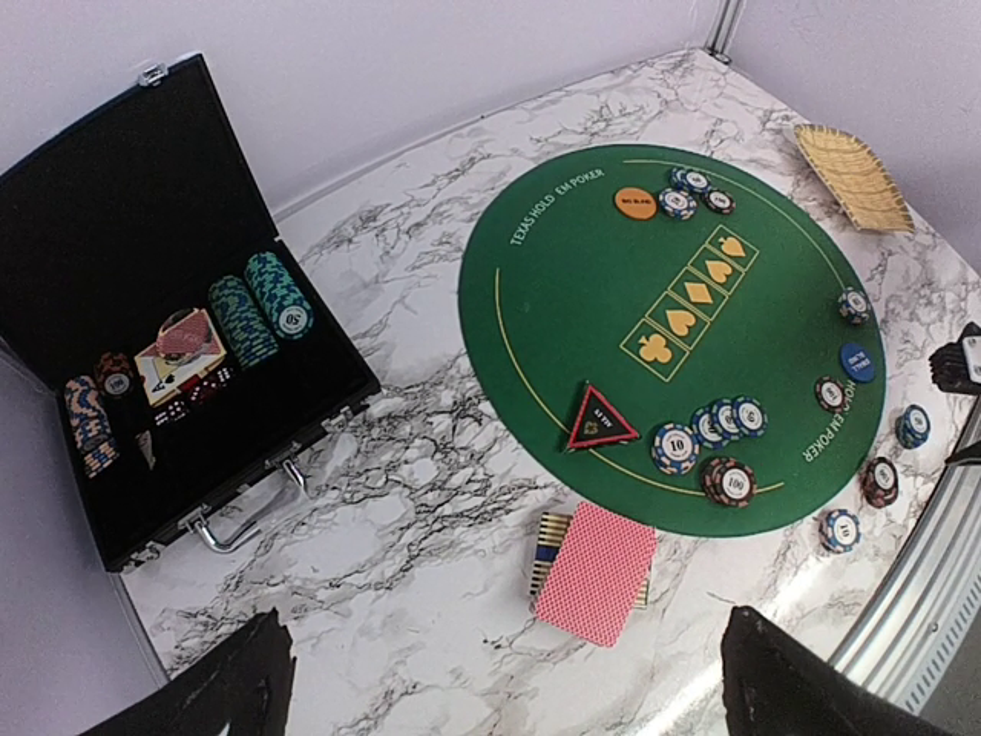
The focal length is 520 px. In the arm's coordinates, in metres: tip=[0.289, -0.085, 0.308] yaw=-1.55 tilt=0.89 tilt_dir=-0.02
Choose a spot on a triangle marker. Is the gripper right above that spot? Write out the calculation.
Triangle marker: pixel (598, 428)
Where the gripper would land: (489, 626)
Offset right in the picture ≈ 0.091 m
Offset up in the picture ≈ 0.157 m
Picture right, in the arm's axes = (cos(yaw), sin(yaw)) = (cos(-1.55), sin(-1.55)) = (0.021, -1.000)
Picture up, in the arm's axes = (-sin(yaw), cos(yaw)) = (1.000, 0.021)
Move = offset right × picture right + offset up × picture up = 0.091 × (0.021, -1.000) + 0.157 × (1.000, 0.021) = (0.159, -0.088) m
Goal = tip + move = (0.289, -0.085) + (0.159, -0.088) = (0.448, -0.173) m
Length of the move = √(0.159² + (-0.088)²) = 0.182 m
Lined up (within 0.02 m)? 0.182 ≥ 0.02, so no
